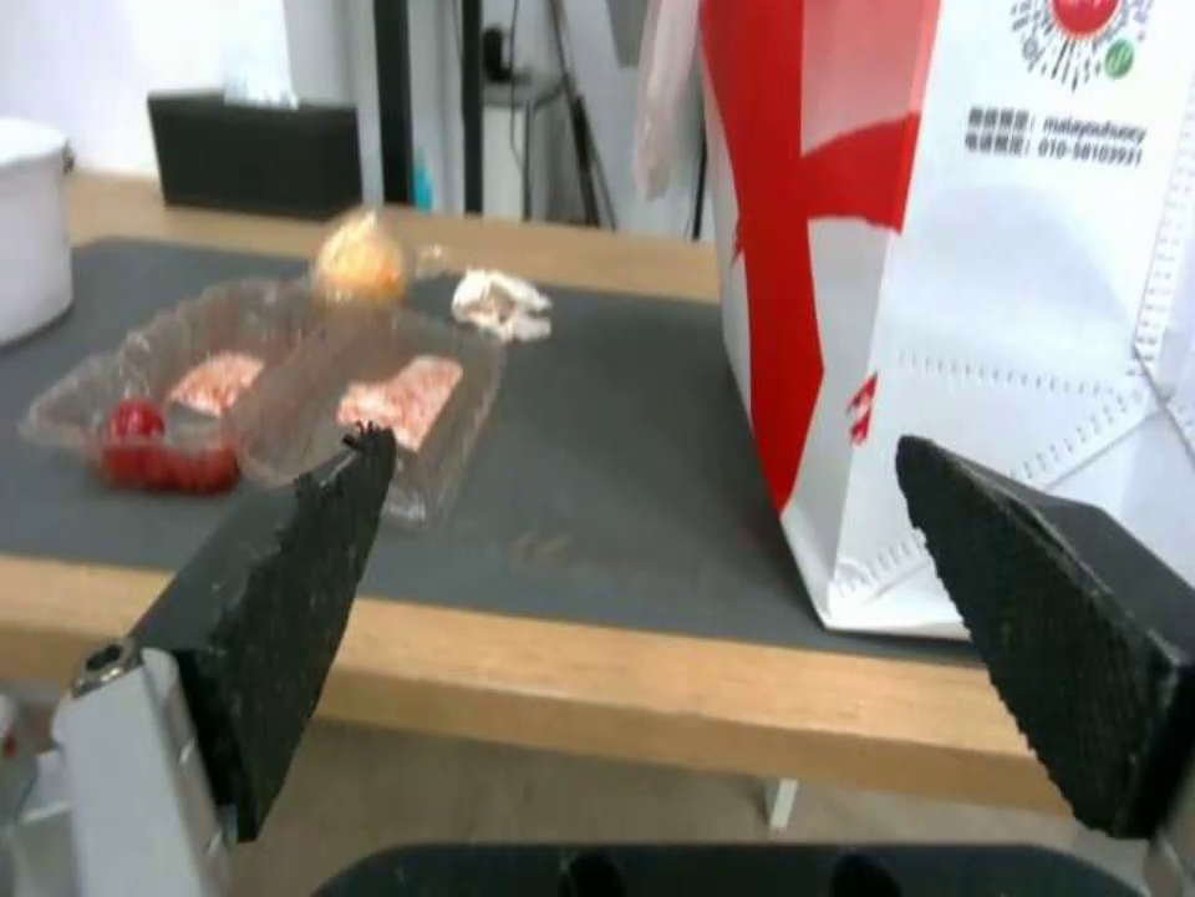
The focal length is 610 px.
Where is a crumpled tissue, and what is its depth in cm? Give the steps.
Location: (499, 304)
Opposite edges: (457, 285), (550, 326)
Span in pixels = sqrt((550 - 457)**2 + (326 - 285)**2) = 102 px
Actual span ~ 8.6 cm
Depth = focal length * actual span / span in pixels = 610 * 8.6 / 102 = 51.4 cm
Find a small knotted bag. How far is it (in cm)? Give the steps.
Location: (360, 261)
Opposite edges: (315, 256), (406, 256)
Span in pixels = 406 - 315 = 91 px
Actual span ~ 7.4 cm
Depth = focal length * actual span / span in pixels = 610 * 7.4 / 91 = 49.6 cm
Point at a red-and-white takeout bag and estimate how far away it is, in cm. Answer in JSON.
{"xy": [947, 289], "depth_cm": 22.9}
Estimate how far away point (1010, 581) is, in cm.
9.0
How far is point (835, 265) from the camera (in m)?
0.243
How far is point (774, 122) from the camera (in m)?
0.262
